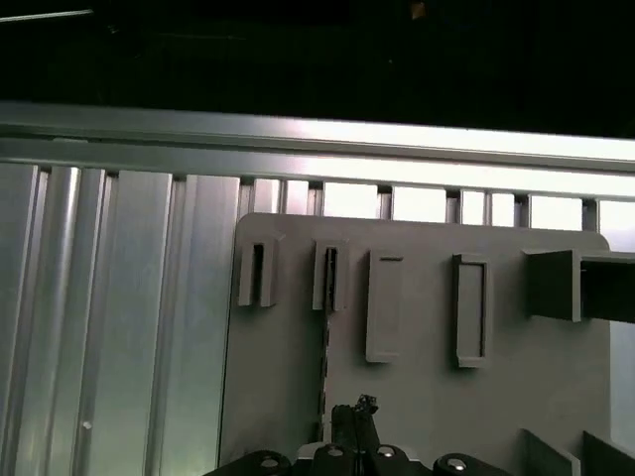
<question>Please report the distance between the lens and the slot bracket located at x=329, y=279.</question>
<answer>approx. 0.191 metres</answer>
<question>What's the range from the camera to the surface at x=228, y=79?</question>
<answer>approx. 1.018 metres</answer>
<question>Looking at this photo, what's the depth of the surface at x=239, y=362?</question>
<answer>approx. 0.213 metres</answer>
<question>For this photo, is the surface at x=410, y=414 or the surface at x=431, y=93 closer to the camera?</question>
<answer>the surface at x=410, y=414</answer>
